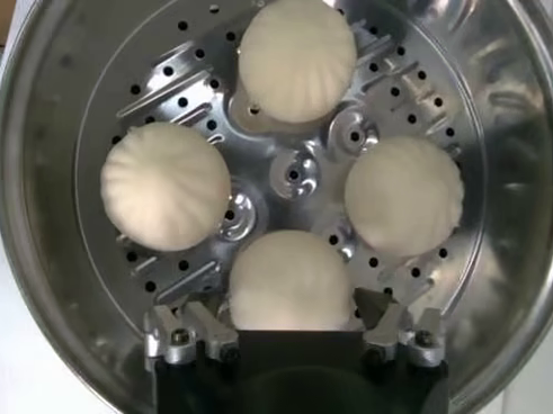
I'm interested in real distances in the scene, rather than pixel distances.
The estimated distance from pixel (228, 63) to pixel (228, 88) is 0.017 m.
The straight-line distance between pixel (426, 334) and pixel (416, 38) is 0.203 m.
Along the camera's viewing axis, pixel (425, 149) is 0.223 m out.
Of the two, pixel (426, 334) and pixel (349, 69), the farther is pixel (349, 69).
